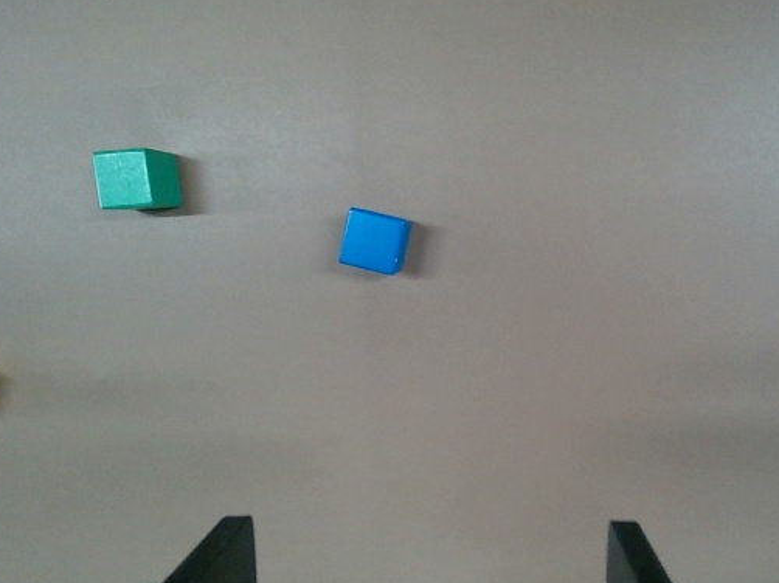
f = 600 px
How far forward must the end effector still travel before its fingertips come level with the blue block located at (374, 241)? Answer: approximately 36.6 cm
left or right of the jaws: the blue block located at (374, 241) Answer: left
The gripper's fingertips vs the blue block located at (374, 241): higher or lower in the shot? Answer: lower
